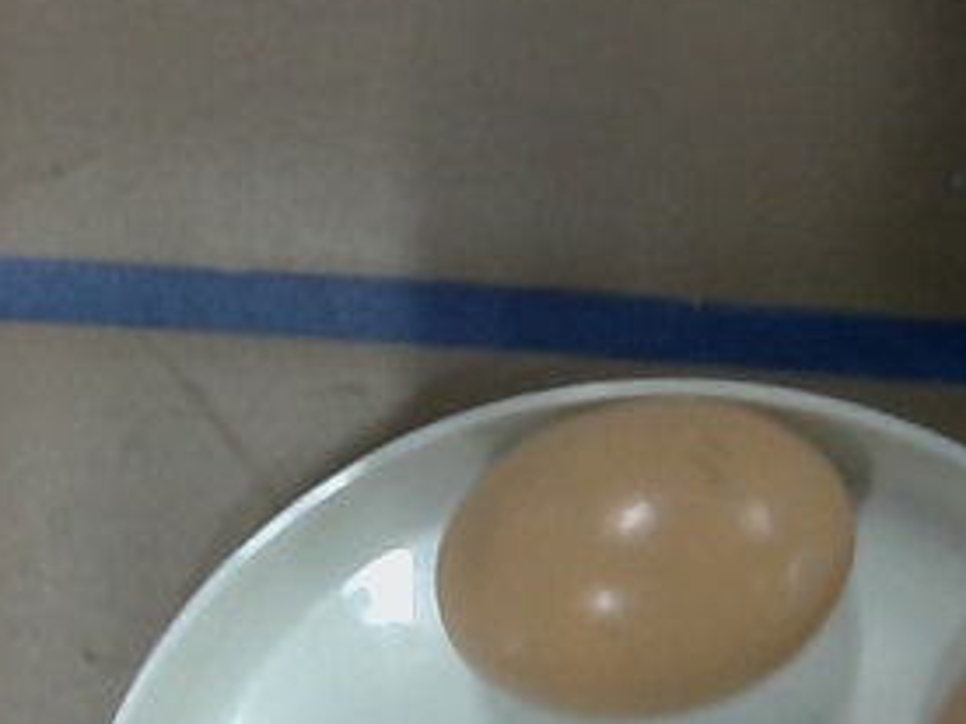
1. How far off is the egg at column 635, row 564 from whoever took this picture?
217 millimeters
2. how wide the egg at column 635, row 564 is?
57 millimeters
